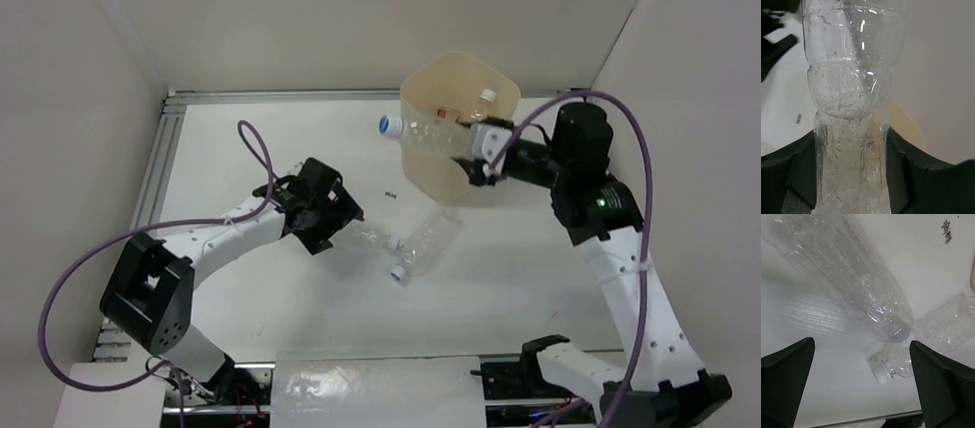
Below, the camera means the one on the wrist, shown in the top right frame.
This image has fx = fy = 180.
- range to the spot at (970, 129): 0.527 m
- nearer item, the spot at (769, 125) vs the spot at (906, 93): the spot at (769, 125)
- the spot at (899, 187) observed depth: 0.088 m
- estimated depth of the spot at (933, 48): 0.593 m
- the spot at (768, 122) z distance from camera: 0.436 m
